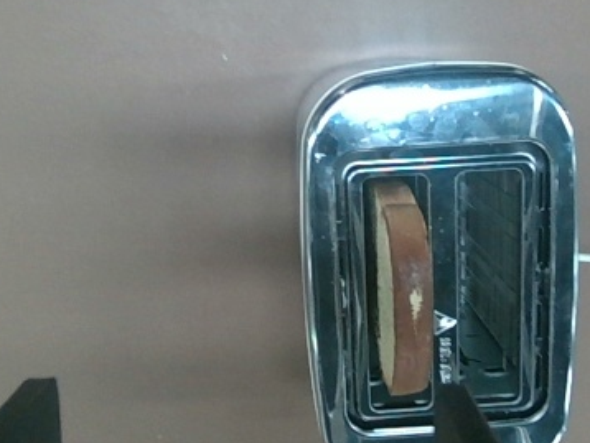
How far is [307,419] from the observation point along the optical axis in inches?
23.12

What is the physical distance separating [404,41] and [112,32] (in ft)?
0.773

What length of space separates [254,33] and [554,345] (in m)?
0.315

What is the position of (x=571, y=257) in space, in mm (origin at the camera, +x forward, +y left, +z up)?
(362, -156, -20)

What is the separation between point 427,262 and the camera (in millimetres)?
311

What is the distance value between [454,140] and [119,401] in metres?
0.393

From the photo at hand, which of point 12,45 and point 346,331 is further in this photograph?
point 12,45

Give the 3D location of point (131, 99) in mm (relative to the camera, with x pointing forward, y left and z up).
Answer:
(515, 134, 100)

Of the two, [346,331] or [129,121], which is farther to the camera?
[129,121]

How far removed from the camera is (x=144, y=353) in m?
0.568

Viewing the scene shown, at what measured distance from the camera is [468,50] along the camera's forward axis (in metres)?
0.510

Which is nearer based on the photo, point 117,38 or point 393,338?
point 393,338

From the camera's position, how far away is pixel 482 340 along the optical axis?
45.2 centimetres

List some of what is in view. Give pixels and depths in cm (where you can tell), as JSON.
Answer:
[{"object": "bread", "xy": [401, 287], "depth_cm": 31.1}, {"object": "toaster", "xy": [437, 261]}]

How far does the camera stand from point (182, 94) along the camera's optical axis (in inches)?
20.24

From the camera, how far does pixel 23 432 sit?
0.438 feet

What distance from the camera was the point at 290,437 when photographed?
23.29 inches

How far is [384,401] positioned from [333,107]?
6.95 inches
